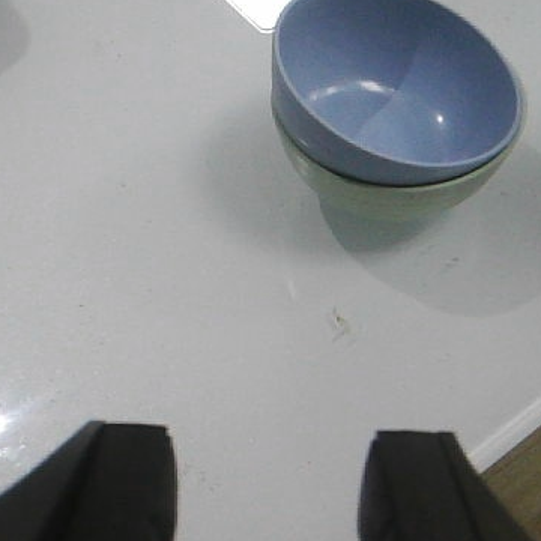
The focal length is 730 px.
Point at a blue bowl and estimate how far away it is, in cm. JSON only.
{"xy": [398, 78], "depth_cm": 44.3}
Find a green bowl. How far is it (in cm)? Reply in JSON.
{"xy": [398, 200], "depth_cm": 36.6}
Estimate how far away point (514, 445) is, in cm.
35.1
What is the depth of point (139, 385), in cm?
37.3
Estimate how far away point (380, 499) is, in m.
0.100
